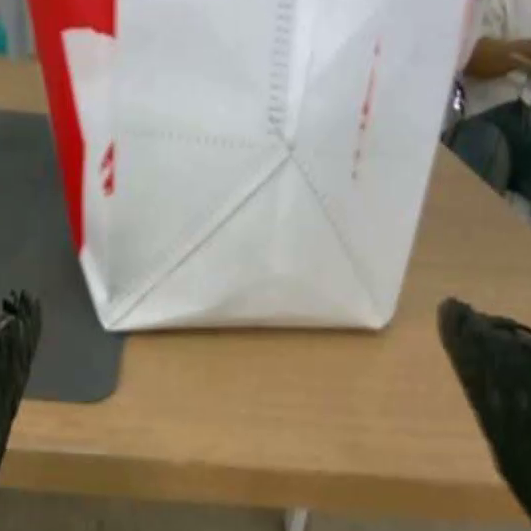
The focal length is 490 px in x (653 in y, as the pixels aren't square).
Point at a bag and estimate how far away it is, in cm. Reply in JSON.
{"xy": [248, 101], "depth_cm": 26.6}
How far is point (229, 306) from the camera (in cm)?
30.5
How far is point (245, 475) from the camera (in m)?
0.247
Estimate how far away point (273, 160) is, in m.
0.278
